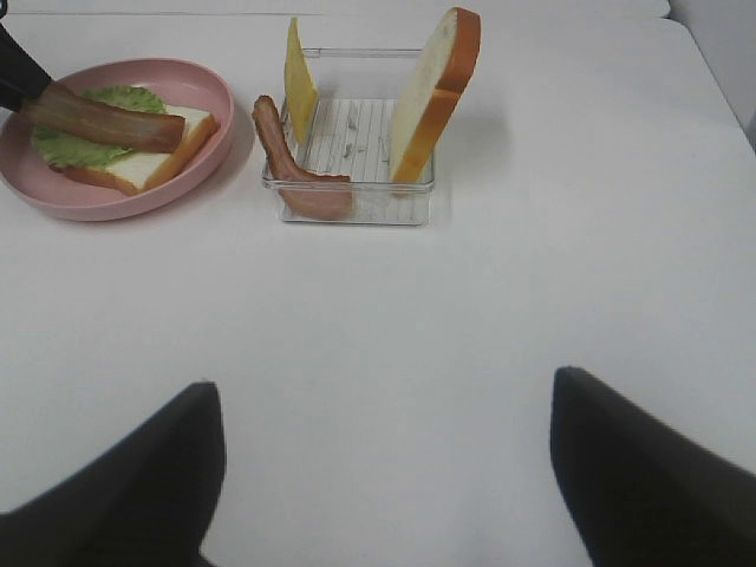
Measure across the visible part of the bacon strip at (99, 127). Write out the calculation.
True span ≈ 3.2 cm
Endpoints: (96, 141), (106, 104)
Span in the image = √((106 − 96)² + (141 − 104)²) = 38 px
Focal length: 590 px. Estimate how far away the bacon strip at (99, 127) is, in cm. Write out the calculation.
Depth = focal length × true span ÷ span in the image = 590 × 3.2 ÷ 38 = 49.7 cm
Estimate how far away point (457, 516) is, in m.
0.333
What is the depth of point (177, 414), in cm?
10.0
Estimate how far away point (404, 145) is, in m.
0.468
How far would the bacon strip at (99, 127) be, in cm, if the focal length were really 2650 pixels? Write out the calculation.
Depth = focal length × true span ÷ span in the image = 2650 × 3.2 ÷ 38 = 223.2 cm
